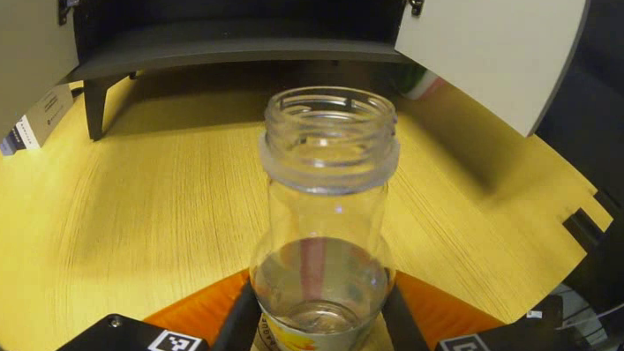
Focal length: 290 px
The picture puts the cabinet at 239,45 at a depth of 0.277 metres.
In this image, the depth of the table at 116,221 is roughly 0.212 metres.
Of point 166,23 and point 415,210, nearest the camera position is point 415,210.
